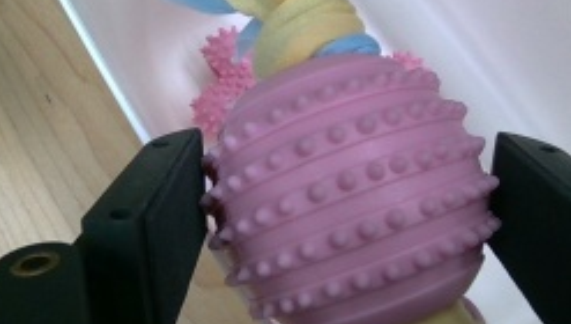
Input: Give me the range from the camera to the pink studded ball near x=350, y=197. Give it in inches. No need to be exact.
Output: 3 inches.
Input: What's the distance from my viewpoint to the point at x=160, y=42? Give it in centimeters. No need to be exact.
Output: 26 centimeters.
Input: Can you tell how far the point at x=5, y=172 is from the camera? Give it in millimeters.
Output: 261 millimeters.
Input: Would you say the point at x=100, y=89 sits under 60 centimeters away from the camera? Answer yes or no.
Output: Yes.
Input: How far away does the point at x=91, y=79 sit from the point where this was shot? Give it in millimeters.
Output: 272 millimeters.
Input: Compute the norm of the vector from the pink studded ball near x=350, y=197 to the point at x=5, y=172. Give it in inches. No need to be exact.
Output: 9 inches.
